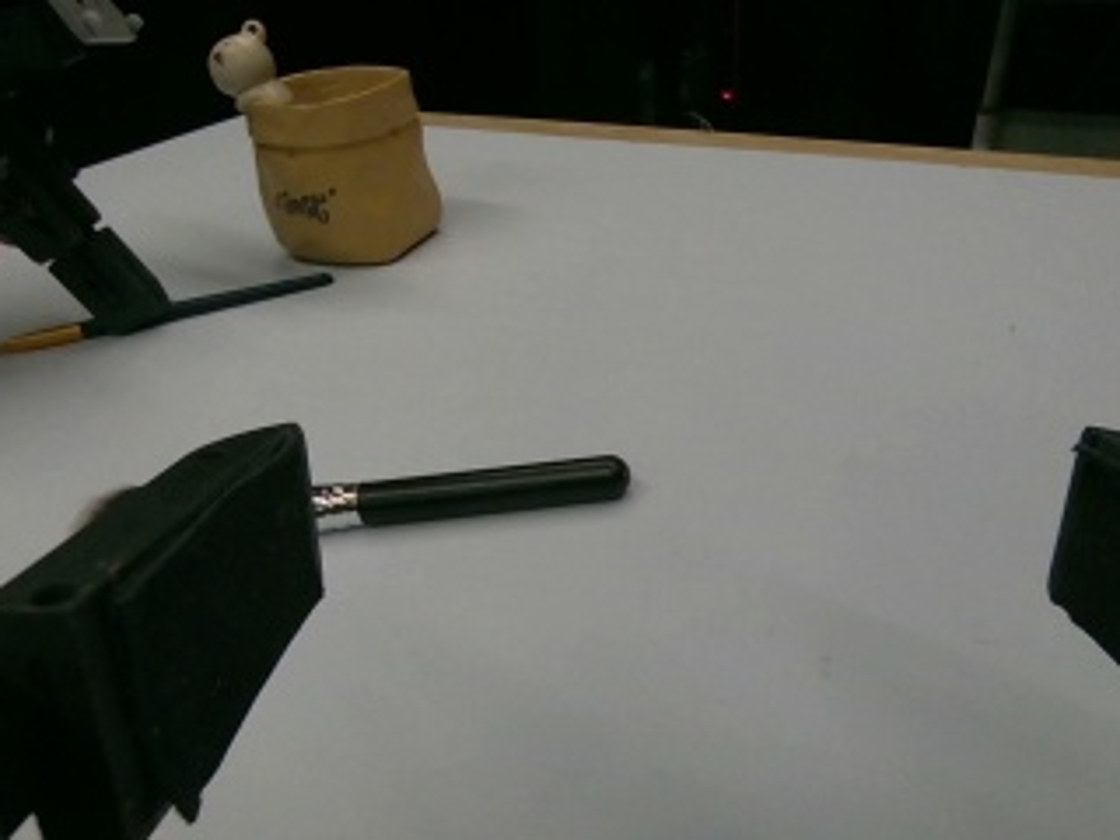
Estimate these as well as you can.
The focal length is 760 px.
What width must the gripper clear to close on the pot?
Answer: 0.077 m
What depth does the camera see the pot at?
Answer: 0.336 m
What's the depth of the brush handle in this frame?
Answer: 0.205 m
